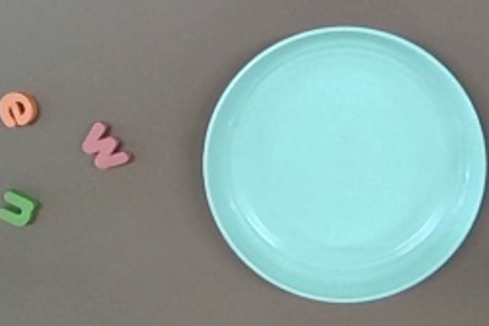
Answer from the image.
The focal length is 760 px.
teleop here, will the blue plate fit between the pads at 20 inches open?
Yes.

